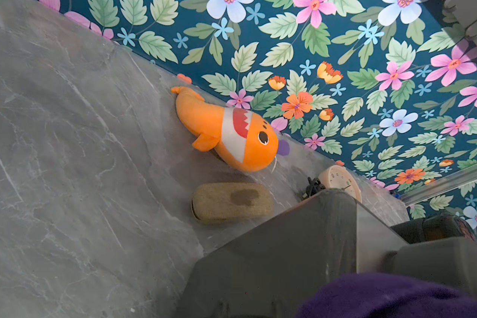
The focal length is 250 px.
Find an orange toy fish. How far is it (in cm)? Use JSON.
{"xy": [232, 131], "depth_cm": 43.0}
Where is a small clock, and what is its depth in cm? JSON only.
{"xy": [335, 177], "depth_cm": 64.6}
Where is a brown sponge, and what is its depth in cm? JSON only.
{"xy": [222, 201], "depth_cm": 41.1}
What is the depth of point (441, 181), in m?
0.84
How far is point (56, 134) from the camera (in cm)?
34.8
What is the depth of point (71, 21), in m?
0.44
